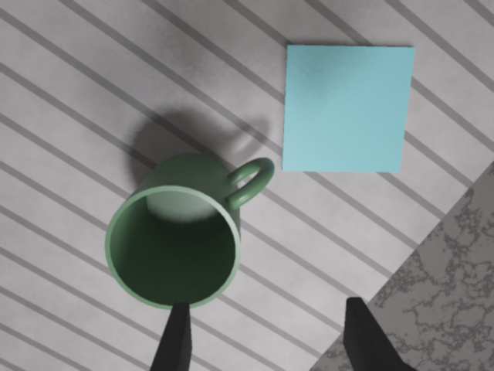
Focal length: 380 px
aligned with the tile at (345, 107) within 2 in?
No
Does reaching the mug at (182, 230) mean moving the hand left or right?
Left
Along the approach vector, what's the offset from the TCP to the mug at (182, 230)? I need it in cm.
19.0 cm
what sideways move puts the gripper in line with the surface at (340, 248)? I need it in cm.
8.3 cm to the right
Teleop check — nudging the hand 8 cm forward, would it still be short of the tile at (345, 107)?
Yes
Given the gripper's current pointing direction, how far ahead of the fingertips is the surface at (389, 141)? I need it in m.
0.192 m
